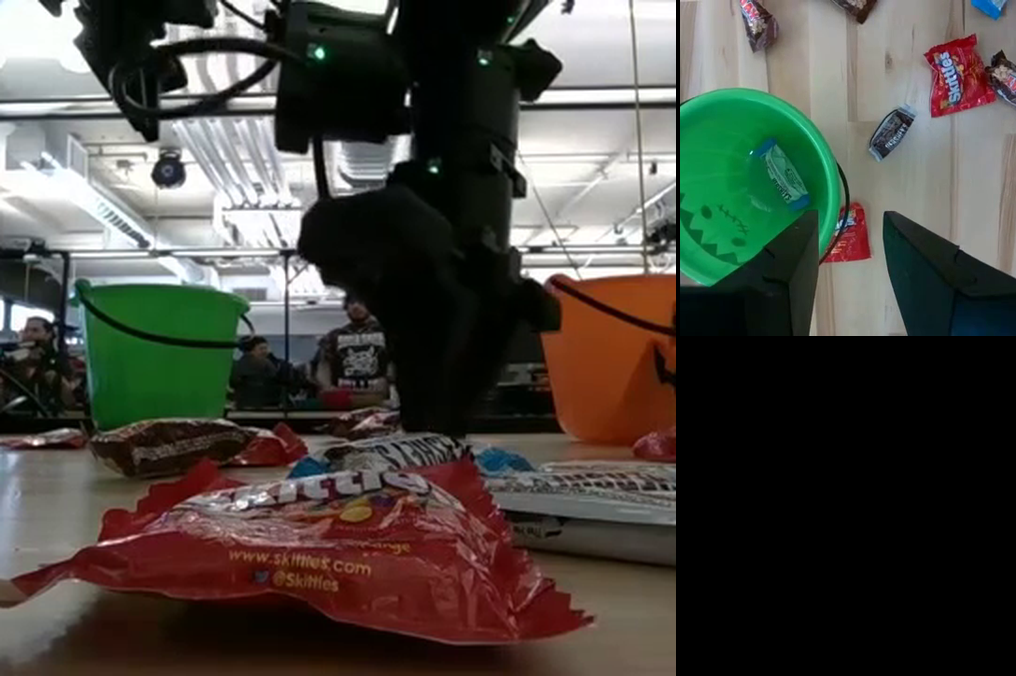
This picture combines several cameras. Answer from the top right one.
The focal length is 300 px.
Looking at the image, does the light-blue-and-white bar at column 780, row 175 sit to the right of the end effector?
no

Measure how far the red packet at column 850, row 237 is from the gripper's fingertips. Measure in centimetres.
26.4 cm

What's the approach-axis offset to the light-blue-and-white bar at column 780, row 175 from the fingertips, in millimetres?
229 mm

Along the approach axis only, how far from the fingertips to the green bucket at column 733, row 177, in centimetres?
24.3 cm

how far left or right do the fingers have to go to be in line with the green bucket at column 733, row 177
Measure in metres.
left: 0.121 m

